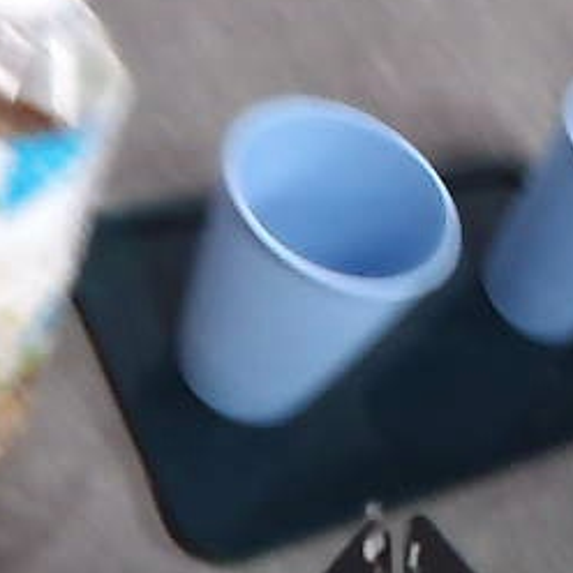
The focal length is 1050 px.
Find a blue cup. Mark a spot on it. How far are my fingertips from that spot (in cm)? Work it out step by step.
Where the fingertips would meet: pixel (407, 551), depth ≈ 12.3 cm
Blue cup: pixel (331, 222), depth ≈ 40.6 cm
Ahead = object depth - fingertip depth = 40.6 - 12.3 = 28.3 cm
Right of the fingertips ≈ -2.7 cm
Down from the fingertips ≈ -5.9 cm
Total distance = √(ahead² + right² + down²) = √(28.3² + (-2.7)² + (-5.9)²) = 29.0 cm
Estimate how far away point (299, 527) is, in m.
0.39
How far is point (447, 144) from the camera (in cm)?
57.4
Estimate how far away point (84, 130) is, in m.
0.25
